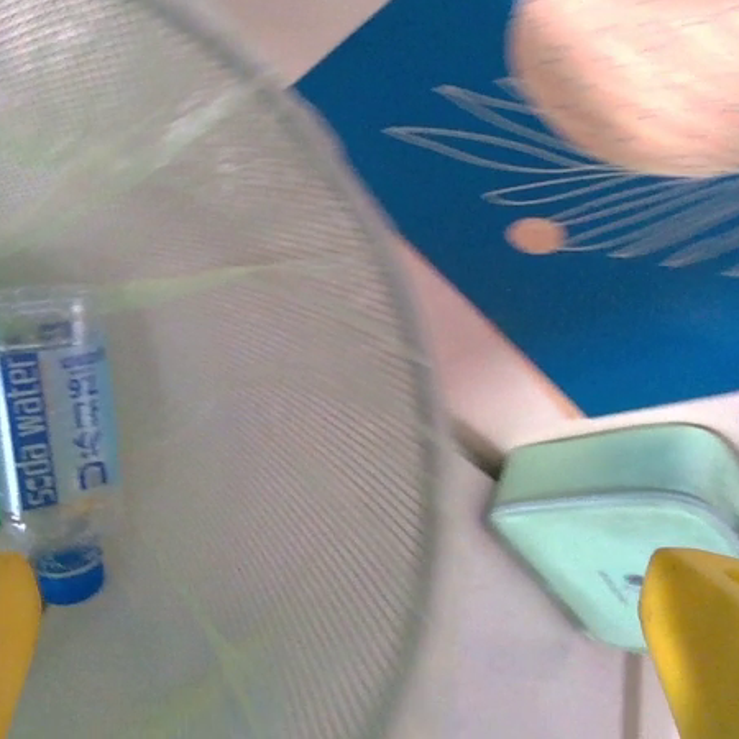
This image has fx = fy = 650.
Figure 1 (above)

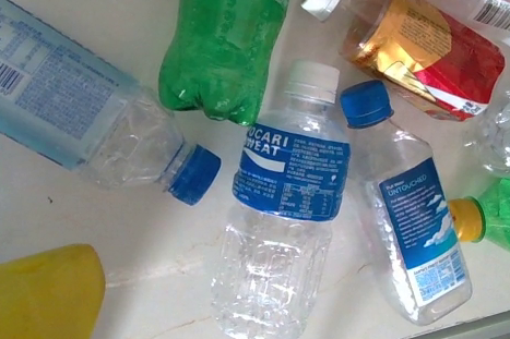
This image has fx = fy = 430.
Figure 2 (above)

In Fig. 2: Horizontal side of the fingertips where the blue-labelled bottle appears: right
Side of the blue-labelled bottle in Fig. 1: left.
